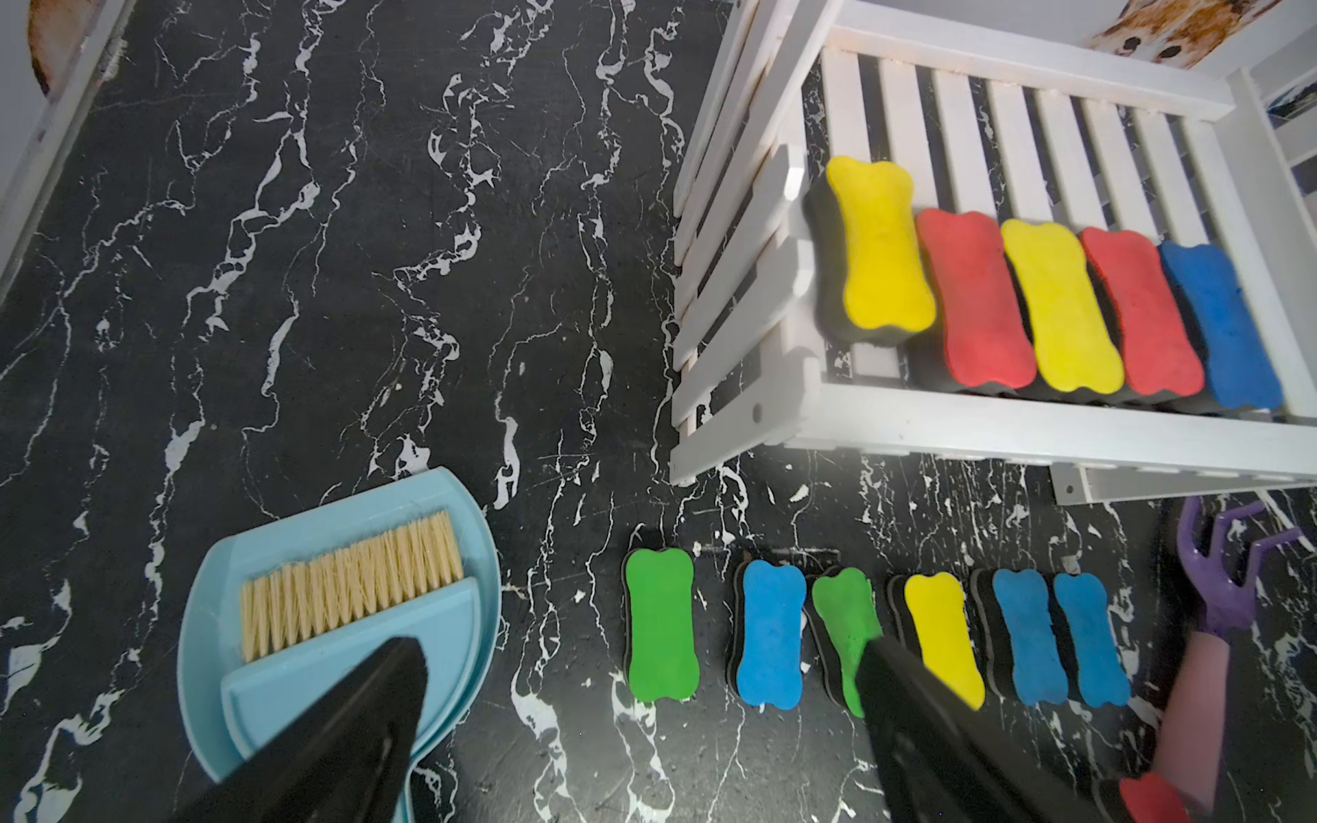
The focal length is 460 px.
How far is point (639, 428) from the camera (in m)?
0.298
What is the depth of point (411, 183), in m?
0.319
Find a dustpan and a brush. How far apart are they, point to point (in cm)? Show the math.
Dustpan: pixel (215, 640), depth ≈ 22.7 cm
Brush: pixel (350, 590), depth ≈ 24.1 cm
Gap in the image plane ≈ 6.1 cm
Depth gap = 24.1 − 22.7 = 1.4 cm
Total distance = √(gap in the image plane² + depth gap²) = √(6.1² + 1.4²) = 6.3 cm
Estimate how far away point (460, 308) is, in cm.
30.0
